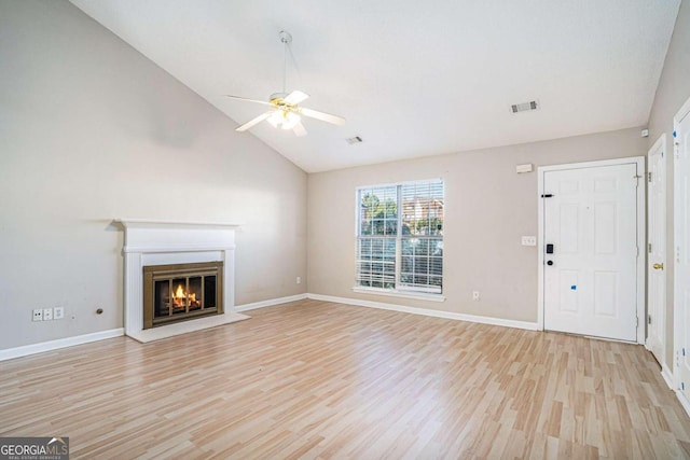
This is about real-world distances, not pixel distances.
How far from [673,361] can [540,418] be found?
56.2 inches

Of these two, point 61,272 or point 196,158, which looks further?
point 196,158

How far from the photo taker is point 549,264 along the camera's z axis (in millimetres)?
4488

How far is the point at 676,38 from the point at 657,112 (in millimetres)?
936

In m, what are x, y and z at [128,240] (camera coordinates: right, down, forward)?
(-2.73, 0.14, 4.26)

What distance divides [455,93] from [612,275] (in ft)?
9.57

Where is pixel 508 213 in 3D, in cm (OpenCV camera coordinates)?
(233, -23, 480)

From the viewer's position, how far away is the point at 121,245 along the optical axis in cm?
427

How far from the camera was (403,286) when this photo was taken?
586cm

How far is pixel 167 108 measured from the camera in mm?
4699

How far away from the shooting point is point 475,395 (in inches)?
106

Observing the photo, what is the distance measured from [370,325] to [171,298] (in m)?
2.83

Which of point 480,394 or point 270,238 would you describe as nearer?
point 480,394

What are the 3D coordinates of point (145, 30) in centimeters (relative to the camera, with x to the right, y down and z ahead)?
(-237, -236, 399)

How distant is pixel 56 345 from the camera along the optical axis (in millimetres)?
3740

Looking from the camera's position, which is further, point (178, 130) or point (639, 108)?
point (178, 130)

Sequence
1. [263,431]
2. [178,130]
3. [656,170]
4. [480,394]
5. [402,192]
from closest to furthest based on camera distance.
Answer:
[263,431]
[480,394]
[656,170]
[178,130]
[402,192]

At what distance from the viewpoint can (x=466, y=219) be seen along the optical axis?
5.17m

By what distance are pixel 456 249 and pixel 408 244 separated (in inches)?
34.9

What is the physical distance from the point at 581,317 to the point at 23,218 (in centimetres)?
655

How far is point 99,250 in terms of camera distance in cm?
409

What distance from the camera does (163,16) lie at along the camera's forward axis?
12.2 feet

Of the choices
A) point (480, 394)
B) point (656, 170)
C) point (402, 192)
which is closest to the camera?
point (480, 394)
